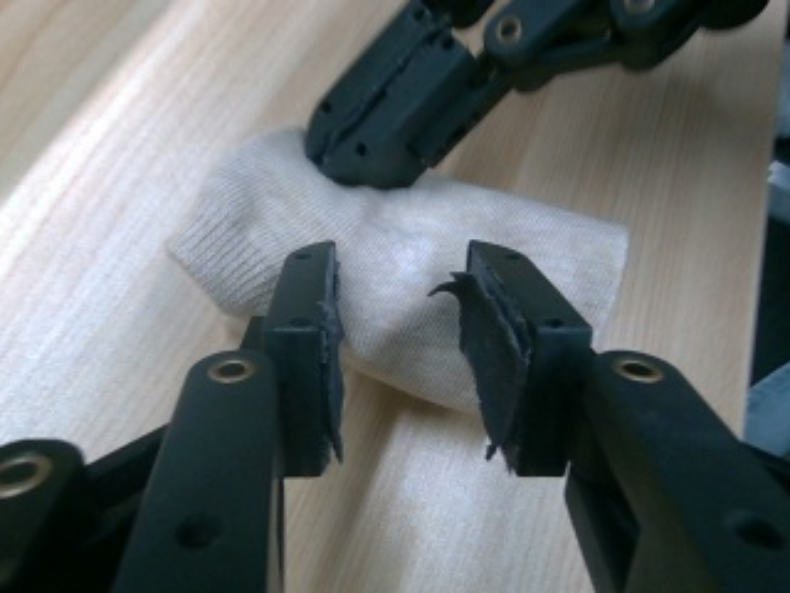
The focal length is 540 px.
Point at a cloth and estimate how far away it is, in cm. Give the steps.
Position in the image: (272, 208)
Endpoints: (363, 370), (420, 178)
Span in the image = √((420 − 363)² + (370 − 178)²) = 200 px
Physical span ≈ 4.3 cm
Distance = focal length × physical span ÷ span in the image = 540 × 4.3 ÷ 200 = 11.6 cm
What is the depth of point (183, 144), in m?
0.148
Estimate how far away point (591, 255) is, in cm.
10.1
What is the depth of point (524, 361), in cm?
7.7
